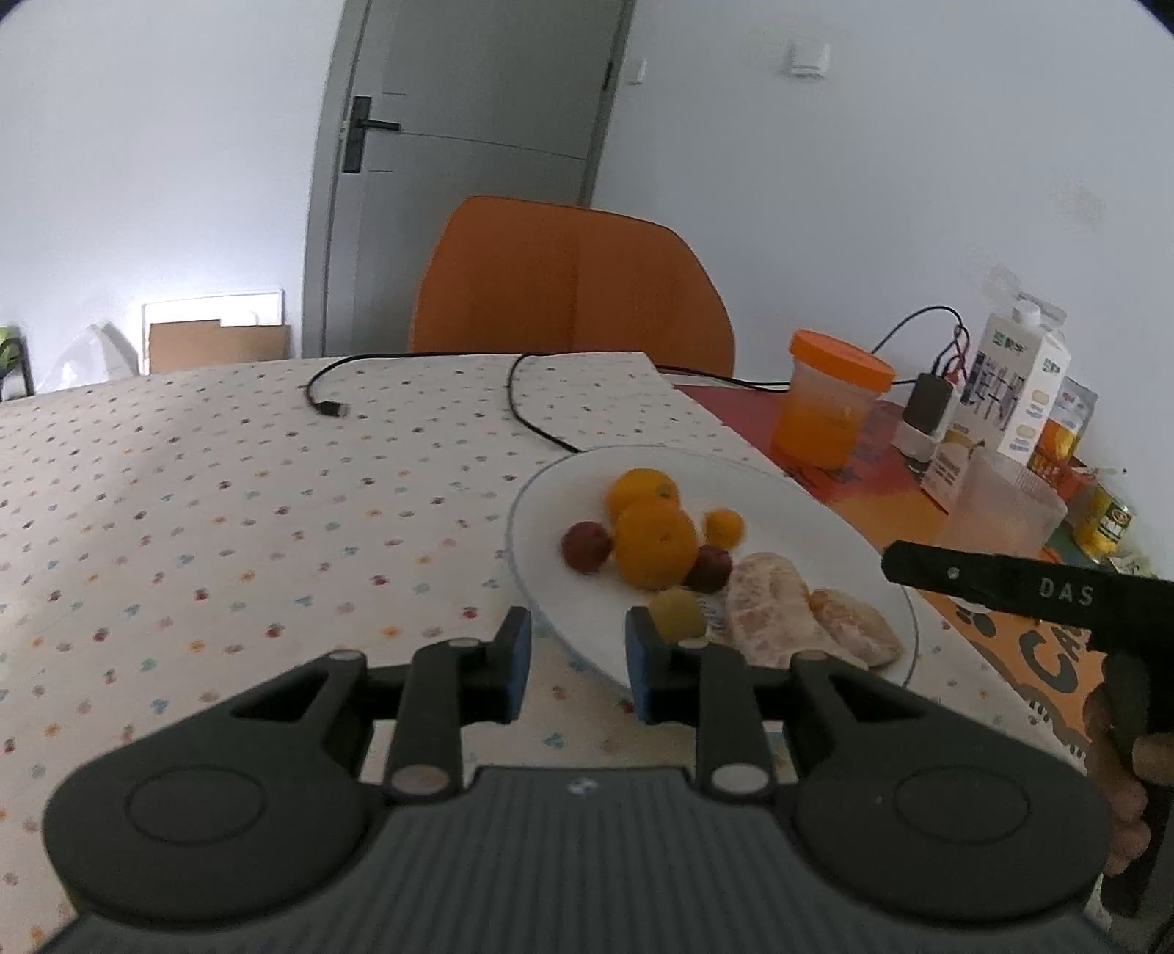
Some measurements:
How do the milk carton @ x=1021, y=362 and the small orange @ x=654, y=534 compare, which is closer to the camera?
the small orange
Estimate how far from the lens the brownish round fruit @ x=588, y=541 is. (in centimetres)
26.1 cm
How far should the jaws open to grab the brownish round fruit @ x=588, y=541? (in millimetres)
25 mm
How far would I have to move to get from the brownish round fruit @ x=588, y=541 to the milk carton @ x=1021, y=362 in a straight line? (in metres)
0.419 m
